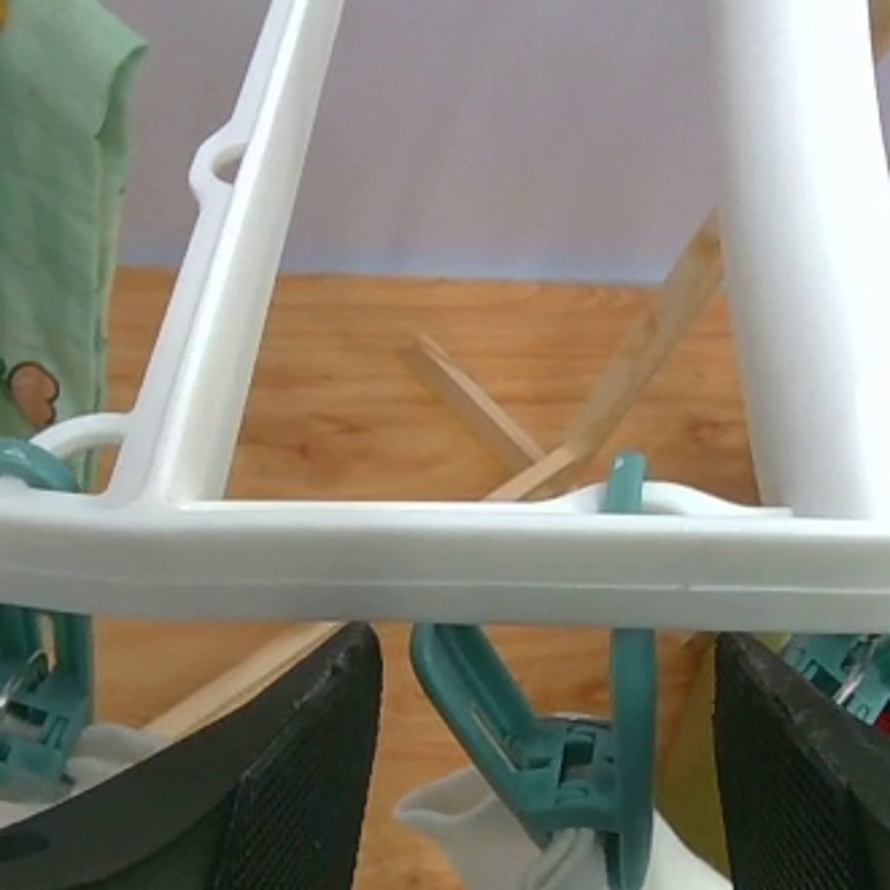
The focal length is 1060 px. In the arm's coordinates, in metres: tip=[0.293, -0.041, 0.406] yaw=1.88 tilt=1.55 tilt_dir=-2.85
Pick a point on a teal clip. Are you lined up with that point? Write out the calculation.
Teal clip: at (562, 769)
Going straight down, the gripper lands at: (544, 661)
Gap right in the image ≈ 0.006 m
Gap up in the image ≈ -0.011 m
Image right, in the arm's axes = (cos(yaw), sin(yaw)) = (cos(1.88), sin(1.88)) = (-0.304, 0.953)
Image up, in the arm's axes = (-sin(yaw), cos(yaw)) = (-0.953, -0.304)
Move = gap right × image right + gap up × image up = 0.006 × (-0.304, 0.953) + (-0.011) × (-0.953, -0.304) = (0.009, 0.009) m
Target = tip + move = (0.293, -0.041) + (0.009, 0.009) = (0.302, -0.032) m
Length of the move = √(0.009² + 0.009²) = 0.013 m
Lined up (within 0.02 m)? 0.013 < 0.02, so yes
